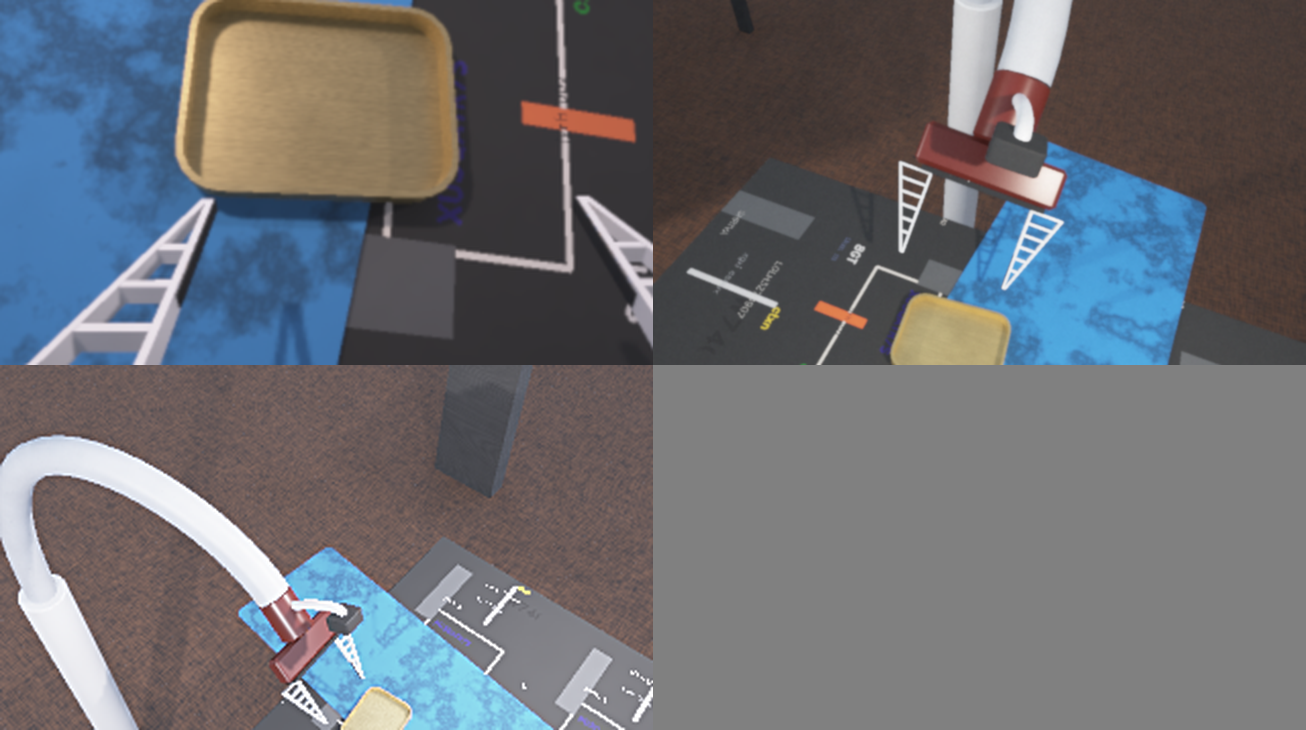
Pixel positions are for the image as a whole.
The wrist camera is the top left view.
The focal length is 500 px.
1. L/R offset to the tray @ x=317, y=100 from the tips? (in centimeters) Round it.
For the tray @ x=317, y=100: 3cm to the left.
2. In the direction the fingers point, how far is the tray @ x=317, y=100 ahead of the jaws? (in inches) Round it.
Roughly 3in ahead of the tips.
